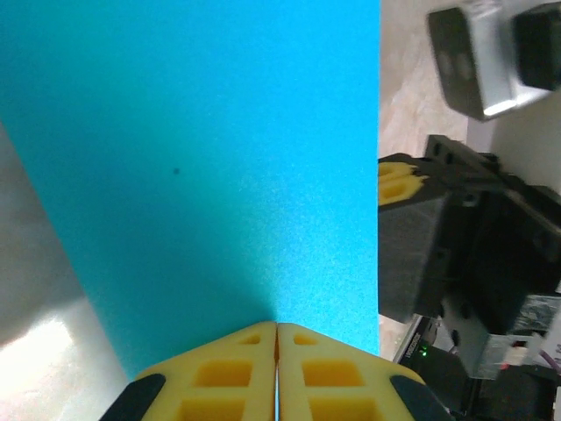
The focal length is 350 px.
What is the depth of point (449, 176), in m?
0.132
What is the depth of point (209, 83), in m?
0.073
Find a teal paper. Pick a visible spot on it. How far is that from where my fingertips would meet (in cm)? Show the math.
Where the fingertips would meet: pixel (277, 339), depth ≈ 9.4 cm
Teal paper: pixel (194, 138), depth ≈ 7.6 cm
Ahead = object depth - fingertip depth = 7.6 - 9.4 = -1.8 cm
Right of the fingertips ≈ -1.8 cm
Down from the fingertips ≈ -5.1 cm
Total distance = sqrt(ahead^2 + right^2 + down^2) = sqrt((-1.8)^2 + (-1.8)^2 + (-5.1)^2) = 5.7 cm
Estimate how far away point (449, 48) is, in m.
0.128
